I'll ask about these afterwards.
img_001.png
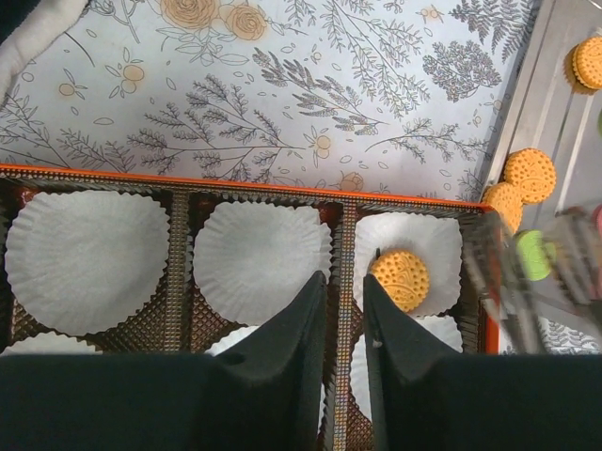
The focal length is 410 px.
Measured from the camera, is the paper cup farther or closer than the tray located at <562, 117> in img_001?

closer

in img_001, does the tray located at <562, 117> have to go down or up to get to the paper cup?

down

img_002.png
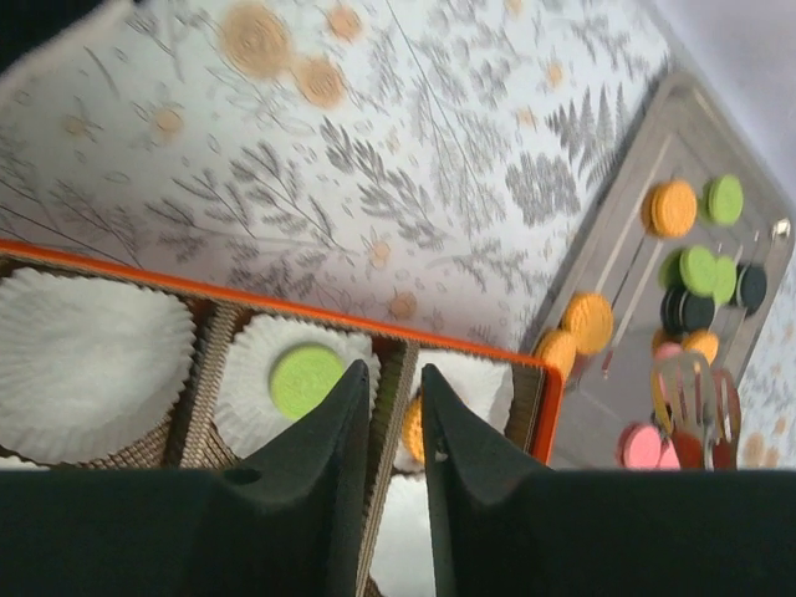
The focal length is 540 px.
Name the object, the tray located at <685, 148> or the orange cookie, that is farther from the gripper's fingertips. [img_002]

tray

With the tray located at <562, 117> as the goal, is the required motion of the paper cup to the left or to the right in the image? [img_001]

right

